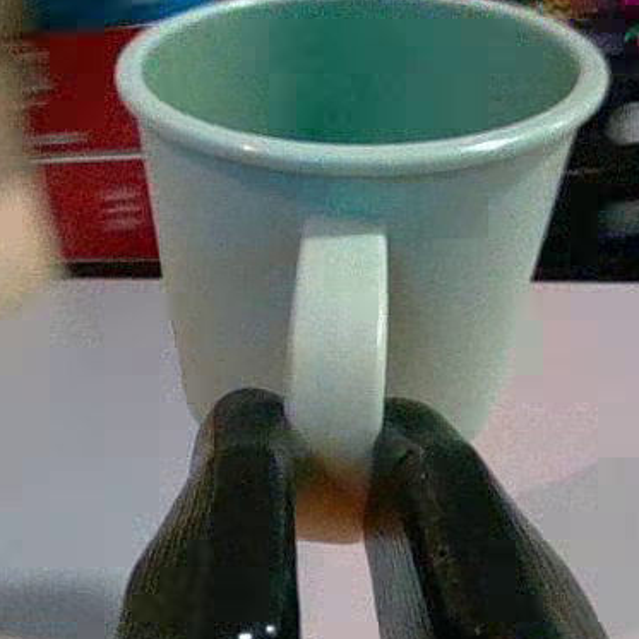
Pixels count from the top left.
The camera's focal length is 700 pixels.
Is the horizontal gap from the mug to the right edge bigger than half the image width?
no
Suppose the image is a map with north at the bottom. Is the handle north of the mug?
yes
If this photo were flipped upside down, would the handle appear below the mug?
no
